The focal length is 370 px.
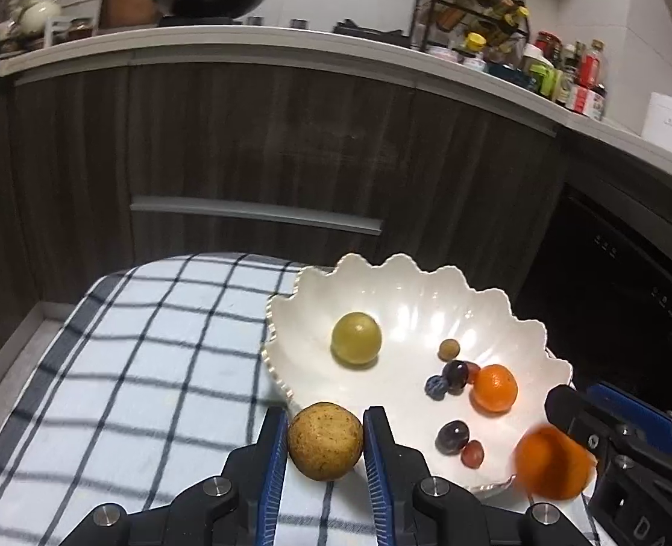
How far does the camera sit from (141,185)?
0.741 meters

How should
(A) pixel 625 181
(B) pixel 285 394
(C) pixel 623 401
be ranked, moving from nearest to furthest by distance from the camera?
(C) pixel 623 401
(B) pixel 285 394
(A) pixel 625 181

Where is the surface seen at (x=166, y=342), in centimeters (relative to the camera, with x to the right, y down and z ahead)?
(-16.4, 6.3, 32.7)

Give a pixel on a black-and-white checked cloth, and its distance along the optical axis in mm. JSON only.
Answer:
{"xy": [137, 372], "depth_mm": 287}

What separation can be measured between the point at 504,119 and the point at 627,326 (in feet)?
1.609

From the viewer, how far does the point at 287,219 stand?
80.6 cm

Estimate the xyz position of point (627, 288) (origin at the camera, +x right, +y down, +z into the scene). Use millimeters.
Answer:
(534, 7, 527)

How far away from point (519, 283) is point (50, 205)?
48.18 inches

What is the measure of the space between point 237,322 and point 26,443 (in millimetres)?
242

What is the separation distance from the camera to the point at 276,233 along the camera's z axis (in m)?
0.826

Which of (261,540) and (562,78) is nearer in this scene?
(261,540)

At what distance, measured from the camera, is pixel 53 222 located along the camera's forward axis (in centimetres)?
74.8

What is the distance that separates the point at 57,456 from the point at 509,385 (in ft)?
1.273

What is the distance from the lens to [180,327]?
0.349 m

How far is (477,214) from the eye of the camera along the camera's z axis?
2.707 ft

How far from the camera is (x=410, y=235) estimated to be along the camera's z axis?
85.1 cm

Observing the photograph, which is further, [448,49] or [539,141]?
[448,49]

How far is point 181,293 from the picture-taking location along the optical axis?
394 mm

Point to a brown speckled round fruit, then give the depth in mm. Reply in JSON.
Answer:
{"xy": [325, 441], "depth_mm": 101}

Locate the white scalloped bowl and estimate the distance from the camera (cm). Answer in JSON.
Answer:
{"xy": [408, 299], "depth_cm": 40.9}
